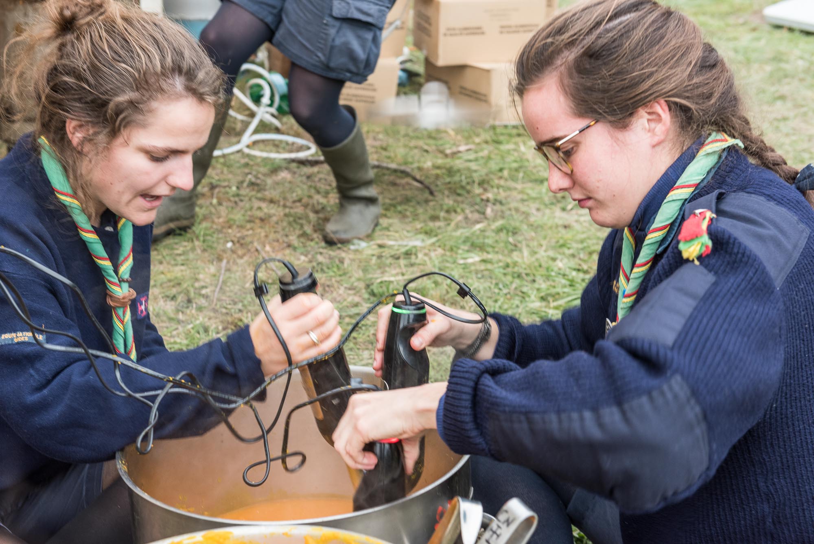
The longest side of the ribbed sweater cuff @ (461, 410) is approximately 0.4 feet.
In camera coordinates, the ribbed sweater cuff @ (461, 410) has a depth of 4.8 feet.
